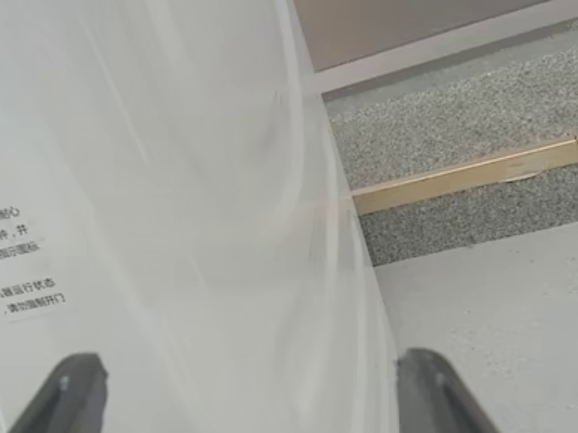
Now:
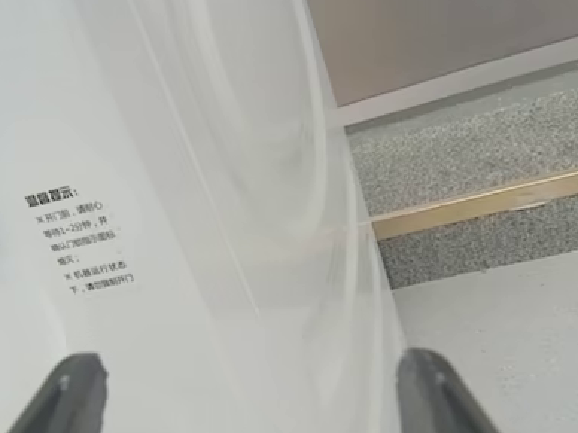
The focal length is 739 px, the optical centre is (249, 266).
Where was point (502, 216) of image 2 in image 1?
[491, 189]
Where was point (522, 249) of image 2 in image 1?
[511, 223]
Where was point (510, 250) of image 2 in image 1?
[498, 225]
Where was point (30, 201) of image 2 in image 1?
out of view
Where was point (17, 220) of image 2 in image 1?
out of view
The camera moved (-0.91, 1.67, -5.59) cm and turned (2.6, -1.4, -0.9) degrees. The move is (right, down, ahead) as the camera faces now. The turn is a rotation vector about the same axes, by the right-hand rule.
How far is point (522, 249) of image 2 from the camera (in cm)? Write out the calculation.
Match in image 1: (511, 223)
Lens distortion: small
Without the rotation = (511, 223) rotated by (-2.6, 1.4, 0.9) degrees = (531, 261)
Parallax in y = 261 - 249 = 12 px
Pixels from centre = 261 - 266 = -5 px
Depth = (focal length * move down - pixels from centre * move ahead) / parallax = (739 * 1.67 - (-5) * (-5.59)) / 12 = (1234.13 - 27.95) / 12 = 1206.18 / 12 = 100.5 cm
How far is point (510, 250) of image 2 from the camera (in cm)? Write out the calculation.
Match in image 1: (498, 225)
Lens distortion: small
Without the rotation = (498, 225) rotated by (-2.6, 1.4, 0.9) degrees = (518, 262)
Parallax in y = 262 - 250 = 12 px
Pixels from centre = 262 - 266 = -4 px
Depth = (focal length * move down - pixels from centre * move ahead) / parallax = (739 * 1.67 - (-4) * (-5.59)) / 12 = (1234.13 - 22.36) / 12 = 1211.77 / 12 = 101.0 cm
